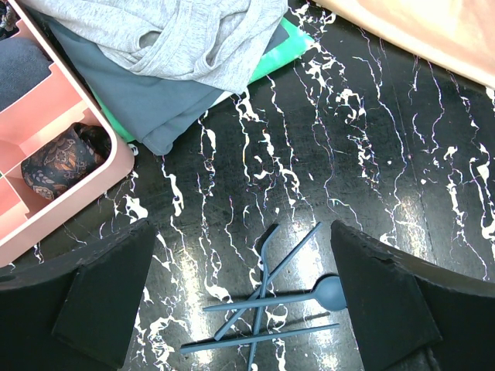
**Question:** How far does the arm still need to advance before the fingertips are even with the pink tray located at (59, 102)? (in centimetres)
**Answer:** It's 22.2 cm.

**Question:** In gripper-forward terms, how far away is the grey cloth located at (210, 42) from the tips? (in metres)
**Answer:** 0.256 m along the approach axis.

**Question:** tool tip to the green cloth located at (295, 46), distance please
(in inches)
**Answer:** 11.5 in.

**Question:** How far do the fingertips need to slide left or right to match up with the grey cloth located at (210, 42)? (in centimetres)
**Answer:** For the grey cloth located at (210, 42): 4.2 cm left.

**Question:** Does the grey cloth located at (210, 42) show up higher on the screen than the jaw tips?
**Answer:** Yes.

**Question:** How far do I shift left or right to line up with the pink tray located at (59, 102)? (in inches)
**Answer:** About 8.8 in left.

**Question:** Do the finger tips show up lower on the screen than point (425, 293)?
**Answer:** No.

